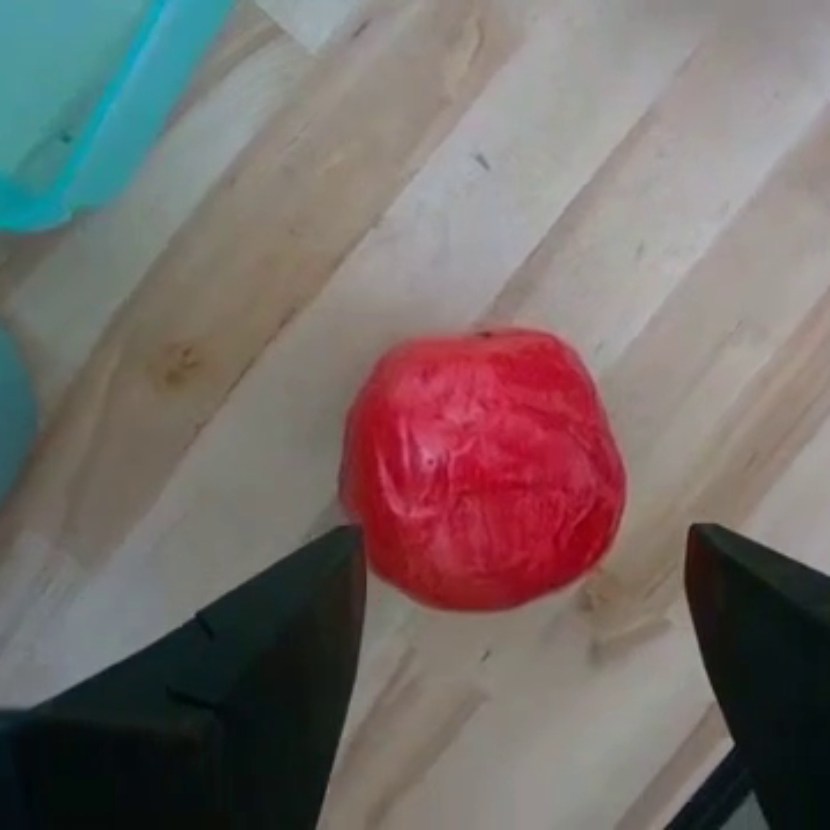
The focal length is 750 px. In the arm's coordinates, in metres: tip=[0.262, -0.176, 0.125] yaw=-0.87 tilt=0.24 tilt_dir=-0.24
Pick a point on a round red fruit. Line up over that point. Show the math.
Round red fruit: at (483, 469)
Going straight down, the gripper lands at: (454, 445)
Offset right in the picture ≈ 0.005 m
Offset up in the picture ≈ -0.006 m
Picture right, in the arm's axes = (cos(yaw), sin(yaw)) = (cos(-0.87), sin(-0.87)) = (0.645, -0.764)
Picture up, in the arm's axes = (-sin(yaw), cos(yaw)) = (0.764, 0.645)
Move = offset right · picture right + offset up · picture up = 0.005 · (0.645, -0.764) + (-0.006) · (0.764, 0.645) = (-0.001, -0.008) m
Target = tip + move = (0.262, -0.176) + (-0.001, -0.008) = (0.261, -0.184) m
Distance to move = √((-0.001)² + (-0.008)²) = 0.008 m
Lined up already (within 0.02 m)? 0.008 < 0.02, so yes
